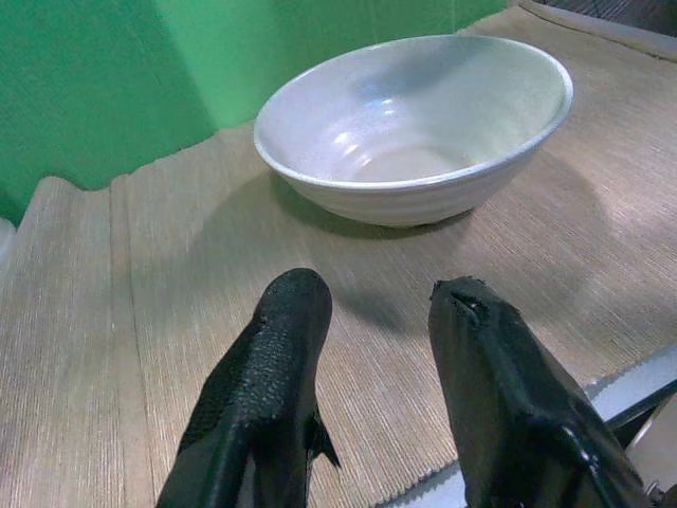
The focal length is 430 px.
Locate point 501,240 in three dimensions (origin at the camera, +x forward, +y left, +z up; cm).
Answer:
(22.2, -8.4, 0.7)

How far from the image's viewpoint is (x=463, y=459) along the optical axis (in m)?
0.079

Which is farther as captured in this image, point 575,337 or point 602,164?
point 602,164

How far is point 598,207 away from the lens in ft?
0.728

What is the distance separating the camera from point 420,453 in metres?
0.162

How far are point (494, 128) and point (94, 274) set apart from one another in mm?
270

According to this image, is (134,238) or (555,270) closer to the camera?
(555,270)

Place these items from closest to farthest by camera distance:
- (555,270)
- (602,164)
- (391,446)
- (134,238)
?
(391,446)
(555,270)
(602,164)
(134,238)

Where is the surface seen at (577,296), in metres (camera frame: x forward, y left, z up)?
(0.190, -0.106, -0.019)

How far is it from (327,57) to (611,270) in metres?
0.283

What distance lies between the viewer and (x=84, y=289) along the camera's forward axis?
0.276 meters

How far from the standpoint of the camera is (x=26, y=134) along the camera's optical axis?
1.055ft

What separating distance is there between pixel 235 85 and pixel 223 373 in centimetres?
33.7

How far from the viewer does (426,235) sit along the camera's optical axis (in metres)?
0.236

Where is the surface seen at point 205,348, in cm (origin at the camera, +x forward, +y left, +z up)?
(22.1, 6.9, -4.9)

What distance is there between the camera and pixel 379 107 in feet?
0.969

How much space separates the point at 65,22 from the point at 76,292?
7.22 inches

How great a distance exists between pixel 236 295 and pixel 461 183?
0.448 feet

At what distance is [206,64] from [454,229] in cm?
24.0

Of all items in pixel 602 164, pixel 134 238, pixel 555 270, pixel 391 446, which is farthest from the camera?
pixel 134 238

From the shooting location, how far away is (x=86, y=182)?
1.174 ft

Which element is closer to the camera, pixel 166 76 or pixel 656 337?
pixel 656 337

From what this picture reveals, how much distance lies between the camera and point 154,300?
0.255m
